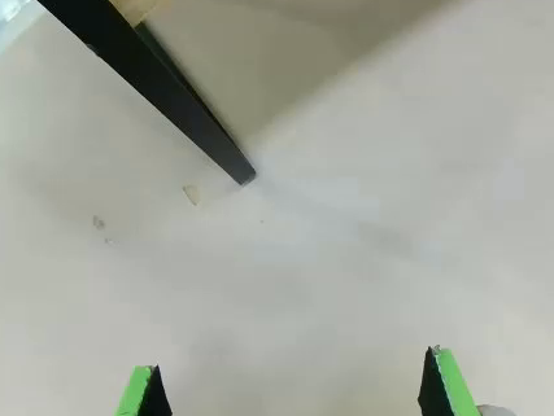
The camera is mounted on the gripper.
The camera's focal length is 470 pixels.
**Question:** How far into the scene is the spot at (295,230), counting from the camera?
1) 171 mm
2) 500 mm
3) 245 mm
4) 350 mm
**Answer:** 3)

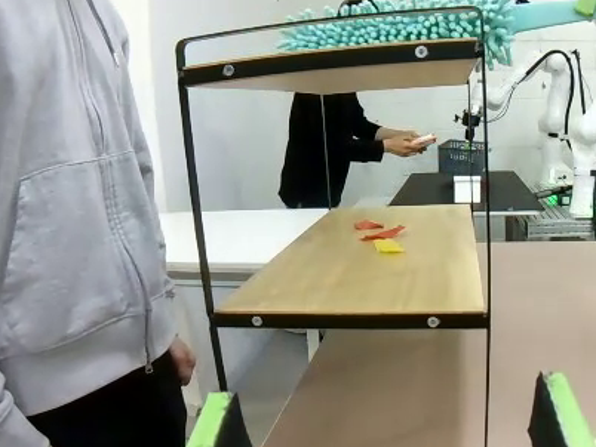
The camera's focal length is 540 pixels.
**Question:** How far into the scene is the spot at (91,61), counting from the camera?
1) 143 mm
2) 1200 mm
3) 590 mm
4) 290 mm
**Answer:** 3)

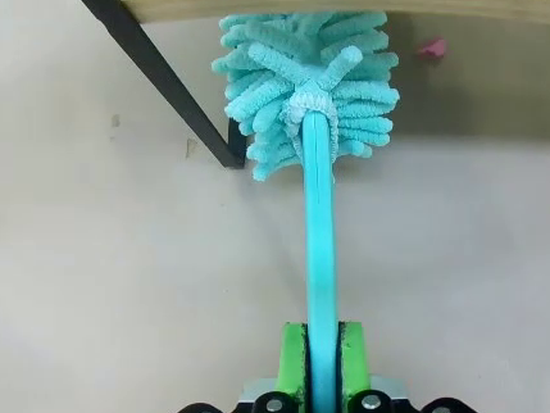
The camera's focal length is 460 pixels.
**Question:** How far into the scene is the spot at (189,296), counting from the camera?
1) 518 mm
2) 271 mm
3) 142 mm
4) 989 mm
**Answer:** 2)

